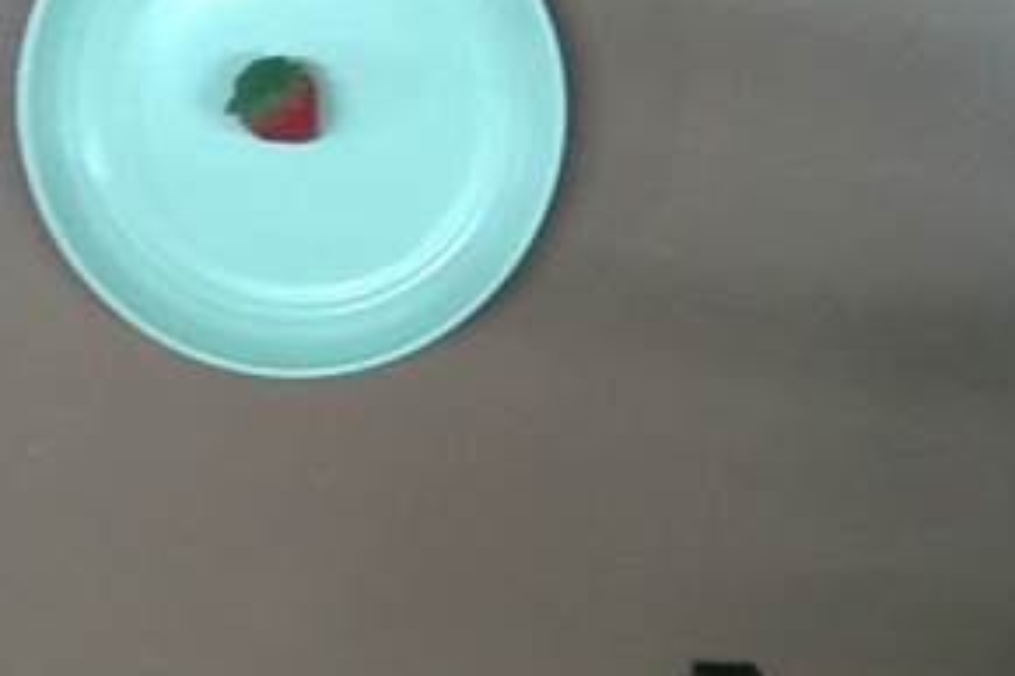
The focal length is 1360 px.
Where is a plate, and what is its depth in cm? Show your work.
Position in the image: (274, 260)
Edge pixels: (19, 106), (565, 106)
Size in pixels = 565 − 19 = 546 px
Physical size ≈ 19.9 cm
Distance = focal length × physical size / size in pixels = 1360 × 19.9 / 546 = 49.6 cm
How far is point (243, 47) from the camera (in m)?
0.506
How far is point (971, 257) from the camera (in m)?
0.517
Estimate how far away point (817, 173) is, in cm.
51.2
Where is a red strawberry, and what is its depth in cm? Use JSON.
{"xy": [274, 96], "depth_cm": 48.2}
